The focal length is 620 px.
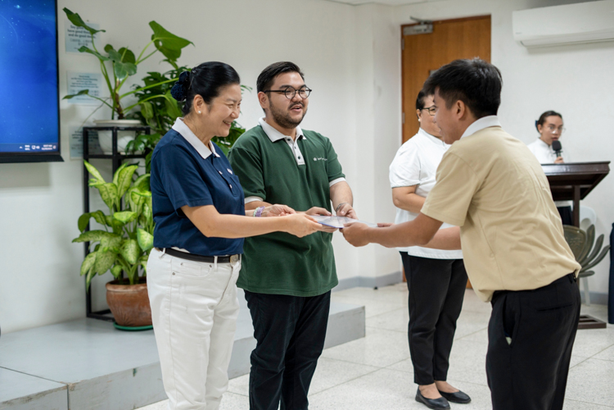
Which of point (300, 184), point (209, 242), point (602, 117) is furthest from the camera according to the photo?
point (602, 117)

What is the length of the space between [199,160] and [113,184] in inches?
78.1

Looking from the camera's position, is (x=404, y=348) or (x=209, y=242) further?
(x=404, y=348)

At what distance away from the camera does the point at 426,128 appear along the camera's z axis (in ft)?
10.0

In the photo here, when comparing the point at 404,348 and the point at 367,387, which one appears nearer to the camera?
the point at 367,387

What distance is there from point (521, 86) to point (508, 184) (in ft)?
14.3

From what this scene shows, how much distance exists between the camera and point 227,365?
7.25ft

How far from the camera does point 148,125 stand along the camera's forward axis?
410 cm

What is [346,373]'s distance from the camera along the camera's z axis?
3.73 metres

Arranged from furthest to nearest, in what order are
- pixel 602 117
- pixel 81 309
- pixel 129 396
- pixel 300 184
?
pixel 602 117, pixel 81 309, pixel 129 396, pixel 300 184

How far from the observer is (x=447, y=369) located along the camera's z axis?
3.21 m

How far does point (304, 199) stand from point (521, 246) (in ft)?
3.20

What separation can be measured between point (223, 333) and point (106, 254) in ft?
6.00

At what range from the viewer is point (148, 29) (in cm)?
446

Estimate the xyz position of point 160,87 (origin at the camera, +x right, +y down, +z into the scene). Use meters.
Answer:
(-0.98, -0.78, 4.17)

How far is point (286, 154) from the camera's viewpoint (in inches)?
95.6

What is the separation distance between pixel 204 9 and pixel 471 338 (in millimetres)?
3193

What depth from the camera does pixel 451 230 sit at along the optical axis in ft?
7.00

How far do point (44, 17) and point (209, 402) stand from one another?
2.66 meters

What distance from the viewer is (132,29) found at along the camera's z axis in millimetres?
4367

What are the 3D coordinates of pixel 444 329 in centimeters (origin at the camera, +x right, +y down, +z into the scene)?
(69, 62, 313)

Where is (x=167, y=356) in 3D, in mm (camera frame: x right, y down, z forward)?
(-447, 484, 2002)
